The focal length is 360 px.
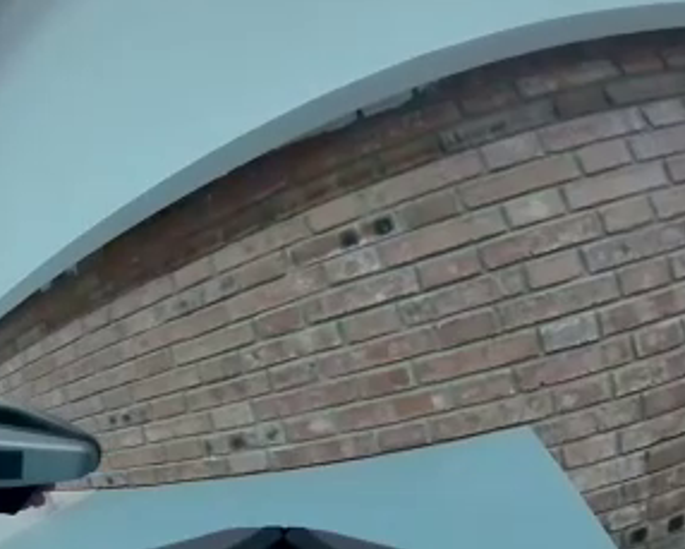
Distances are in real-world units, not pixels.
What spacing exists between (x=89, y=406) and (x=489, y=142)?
3.876ft

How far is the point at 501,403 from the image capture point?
0.62 m

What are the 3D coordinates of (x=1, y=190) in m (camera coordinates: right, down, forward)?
(-0.988, -0.308, 0.818)

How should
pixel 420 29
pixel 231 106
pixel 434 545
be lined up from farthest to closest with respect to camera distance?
pixel 231 106 → pixel 420 29 → pixel 434 545

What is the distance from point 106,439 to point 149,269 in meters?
0.52

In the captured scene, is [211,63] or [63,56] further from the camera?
[63,56]

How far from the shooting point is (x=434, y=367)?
2.142ft

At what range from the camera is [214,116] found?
651 millimetres

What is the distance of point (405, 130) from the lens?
70.2 centimetres

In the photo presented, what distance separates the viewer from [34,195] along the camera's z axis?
0.77 m

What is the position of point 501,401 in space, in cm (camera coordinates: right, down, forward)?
(29.6, 21.9, 61.9)

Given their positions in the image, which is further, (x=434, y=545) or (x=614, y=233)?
(x=614, y=233)

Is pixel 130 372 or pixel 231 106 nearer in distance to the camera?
pixel 231 106

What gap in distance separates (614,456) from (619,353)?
19.3 centimetres

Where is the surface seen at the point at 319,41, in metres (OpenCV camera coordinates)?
(-0.029, -0.412, 0.615)

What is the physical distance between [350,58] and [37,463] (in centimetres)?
68.1

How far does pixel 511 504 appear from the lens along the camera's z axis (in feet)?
1.22

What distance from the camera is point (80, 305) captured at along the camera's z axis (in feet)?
2.85

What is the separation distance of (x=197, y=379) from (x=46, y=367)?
0.62 m

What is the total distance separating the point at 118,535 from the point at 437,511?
1.955 ft

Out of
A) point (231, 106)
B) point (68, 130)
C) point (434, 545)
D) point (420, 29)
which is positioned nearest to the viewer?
point (434, 545)

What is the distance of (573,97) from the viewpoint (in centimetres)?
63.6

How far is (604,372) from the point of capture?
58.3 cm
